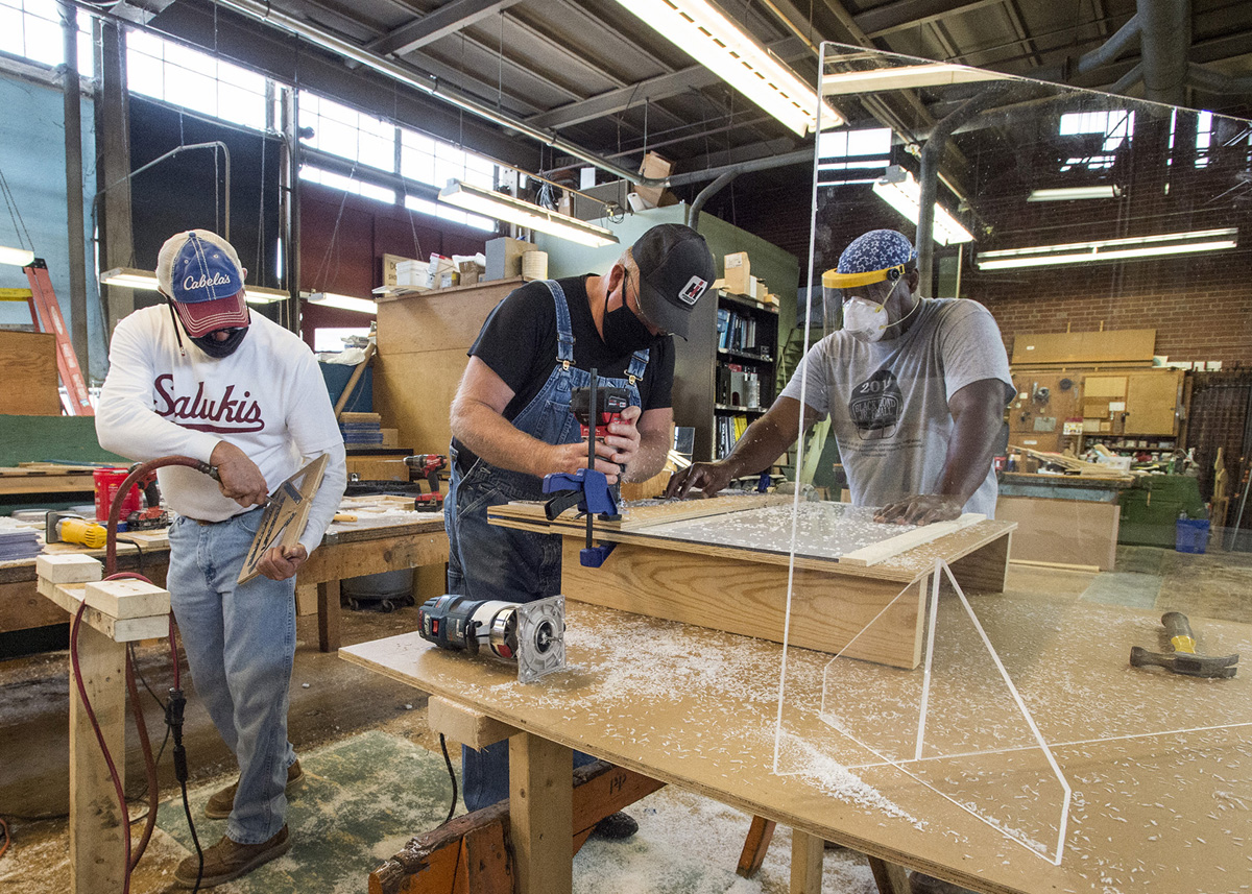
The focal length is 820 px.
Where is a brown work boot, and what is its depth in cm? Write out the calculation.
Pixel: (231, 861)
Edges: (174, 879), (290, 840)
Span in the image = sqrt((290 - 174)**2 + (879 - 840)**2) = 122 px
Physical span ~ 28.1 cm
Distance from the camera = focal length * physical span / span in the image = 820 * 28.1 / 122 = 188.9 cm
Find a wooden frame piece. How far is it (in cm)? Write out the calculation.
Pixel: (284, 514)
Edges: (239, 582), (324, 454)
Span in the image = sqrt((324 - 239)**2 + (582 - 454)**2) = 154 px
Physical span ~ 34.1 cm
Distance from the camera = focal length * physical span / span in the image = 820 * 34.1 / 154 = 181.6 cm
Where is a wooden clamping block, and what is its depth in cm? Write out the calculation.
Pixel: (115, 607)
Edges: (39, 588), (168, 619)
Span in the image = sqrt((168 - 39)**2 + (619 - 588)**2) = 133 px
Physical span ~ 22.6 cm
Distance from the camera = focal length * physical span / span in the image = 820 * 22.6 / 133 = 139.3 cm
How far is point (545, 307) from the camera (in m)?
1.690
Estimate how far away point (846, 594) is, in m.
1.217
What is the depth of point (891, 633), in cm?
119.9
